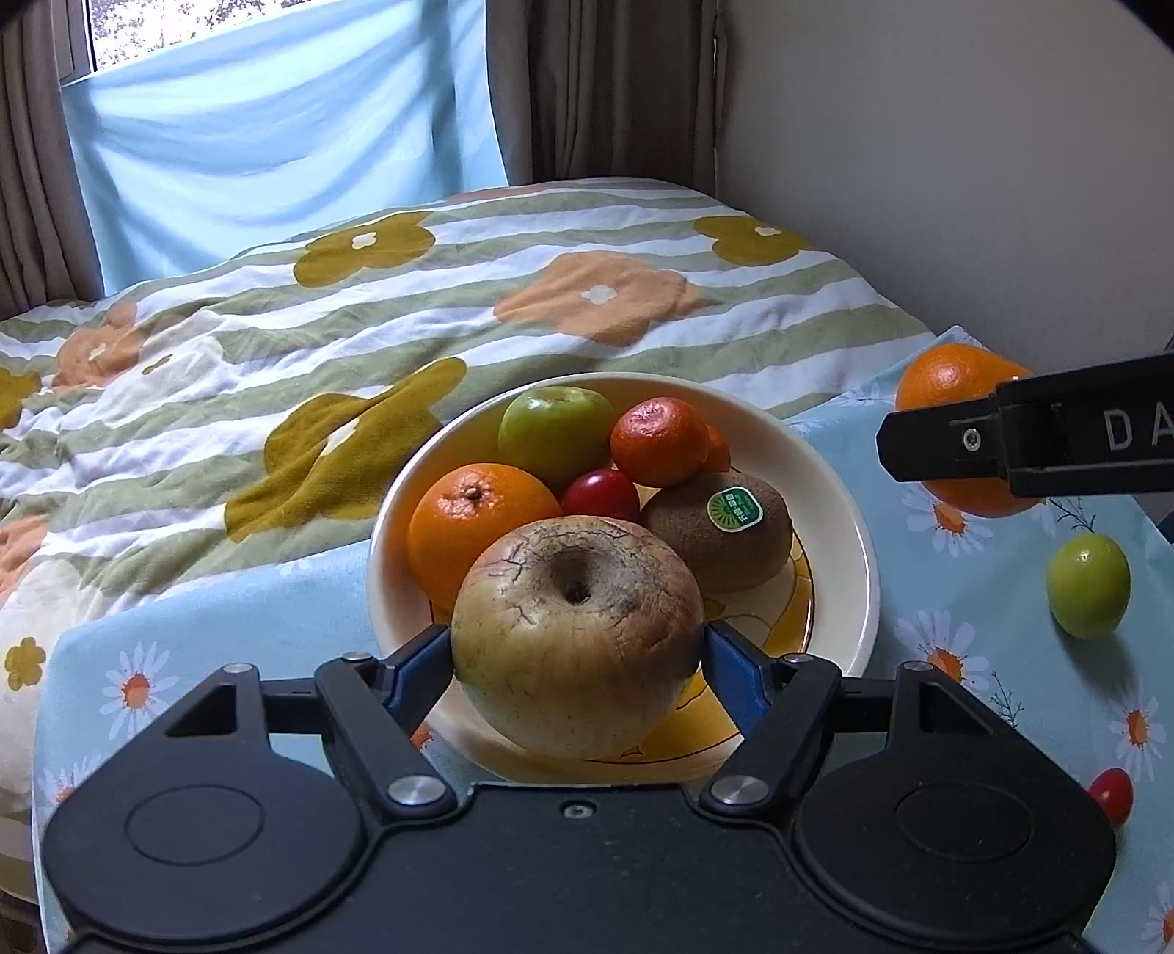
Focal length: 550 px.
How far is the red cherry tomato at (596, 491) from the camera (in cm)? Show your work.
True size ≈ 2.8 cm
Edges: (567, 488), (638, 496)
Size in the image = √((638 - 567)² + (496 - 488)²) = 71 px
Distance from the camera = focal length · true size / size in the image = 550 · 2.8 / 71 = 21.7 cm
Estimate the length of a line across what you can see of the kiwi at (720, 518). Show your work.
True size ≈ 5.1 cm
Edges: (687, 481), (771, 577)
Size in the image = √((771 - 687)² + (577 - 481)²) = 128 px
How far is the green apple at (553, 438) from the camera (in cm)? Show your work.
True size ≈ 4.6 cm
Edges: (497, 432), (607, 445)
Size in the image = √((607 - 497)² + (445 - 432)²) = 111 px
Distance from the camera = focal length · true size / size in the image = 550 · 4.6 / 111 = 22.8 cm
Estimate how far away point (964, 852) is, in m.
0.041
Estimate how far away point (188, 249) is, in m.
1.034
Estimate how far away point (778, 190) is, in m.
1.055
